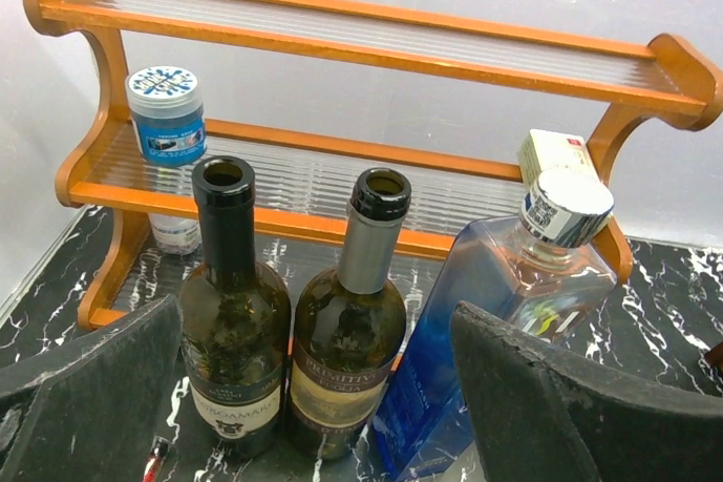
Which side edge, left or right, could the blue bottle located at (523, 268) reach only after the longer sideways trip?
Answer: left
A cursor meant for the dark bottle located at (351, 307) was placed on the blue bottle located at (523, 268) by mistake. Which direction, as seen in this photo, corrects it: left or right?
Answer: left
